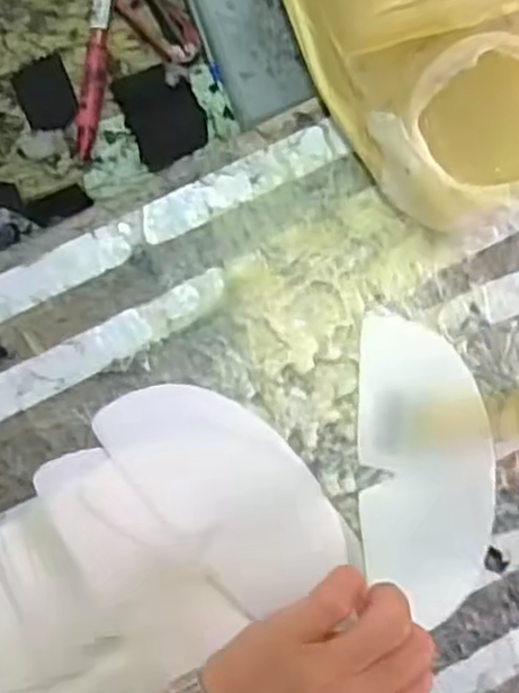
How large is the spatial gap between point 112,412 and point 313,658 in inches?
5.29

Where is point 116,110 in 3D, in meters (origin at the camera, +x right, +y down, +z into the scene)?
(-0.075, -0.124, 0.413)

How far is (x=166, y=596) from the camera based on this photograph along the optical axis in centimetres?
35.9

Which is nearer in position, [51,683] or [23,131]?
[51,683]

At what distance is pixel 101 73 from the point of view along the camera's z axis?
1.321 ft

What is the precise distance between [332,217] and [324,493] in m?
0.133

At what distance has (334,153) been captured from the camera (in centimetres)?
38.6

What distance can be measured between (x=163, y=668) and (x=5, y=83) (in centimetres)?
30.3

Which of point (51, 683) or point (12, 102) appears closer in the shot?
point (51, 683)

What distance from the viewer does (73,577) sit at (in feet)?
1.137

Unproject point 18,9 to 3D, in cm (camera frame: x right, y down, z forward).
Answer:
(-12.7, -17.8, 41.3)

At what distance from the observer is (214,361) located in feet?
1.231

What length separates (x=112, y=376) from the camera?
370mm

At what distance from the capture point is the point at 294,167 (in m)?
0.384

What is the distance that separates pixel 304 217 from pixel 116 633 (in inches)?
8.39

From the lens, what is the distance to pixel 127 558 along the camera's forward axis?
35.4 centimetres

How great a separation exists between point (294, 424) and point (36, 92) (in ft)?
0.716

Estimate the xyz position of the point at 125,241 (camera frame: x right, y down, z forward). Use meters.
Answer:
(-0.064, -0.050, 0.373)

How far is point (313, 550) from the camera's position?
0.376 m

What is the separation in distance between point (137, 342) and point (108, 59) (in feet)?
0.506

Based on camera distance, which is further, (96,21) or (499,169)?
(96,21)
